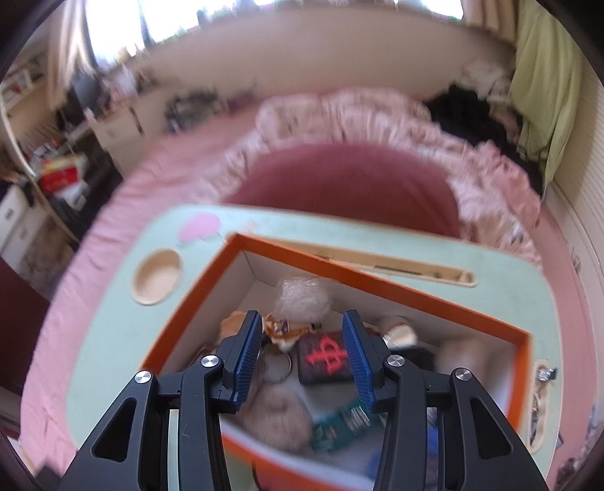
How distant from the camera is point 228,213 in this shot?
0.282 m

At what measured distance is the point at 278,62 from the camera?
2.785 ft

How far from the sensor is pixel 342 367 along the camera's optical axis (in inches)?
5.64

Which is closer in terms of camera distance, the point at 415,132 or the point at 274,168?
the point at 274,168

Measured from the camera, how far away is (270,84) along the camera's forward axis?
95.2 cm

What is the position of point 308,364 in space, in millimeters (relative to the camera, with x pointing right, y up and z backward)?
(5, -73, -148)

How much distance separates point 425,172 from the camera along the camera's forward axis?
0.250 meters

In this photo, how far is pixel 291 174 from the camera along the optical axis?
277mm

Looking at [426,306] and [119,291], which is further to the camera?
[119,291]

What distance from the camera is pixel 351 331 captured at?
0.097 m

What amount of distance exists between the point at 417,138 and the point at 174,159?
2.866ft

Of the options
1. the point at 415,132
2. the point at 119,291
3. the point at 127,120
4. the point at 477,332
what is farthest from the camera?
the point at 127,120

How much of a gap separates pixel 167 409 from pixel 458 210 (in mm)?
340

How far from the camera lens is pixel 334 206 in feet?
0.842

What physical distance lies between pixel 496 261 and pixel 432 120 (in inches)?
24.66

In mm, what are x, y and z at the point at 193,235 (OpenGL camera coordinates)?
(-133, 27, -266)

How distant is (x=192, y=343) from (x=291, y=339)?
0.247ft

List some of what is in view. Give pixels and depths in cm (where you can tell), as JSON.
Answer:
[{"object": "red sign", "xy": [325, 359], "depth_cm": 14.7}, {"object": "clear crumpled ball", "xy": [302, 298]}, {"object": "keyring", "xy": [278, 365]}, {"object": "box", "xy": [196, 298], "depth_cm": 15.3}, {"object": "rumpled quilt", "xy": [359, 113], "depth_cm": 49.0}]
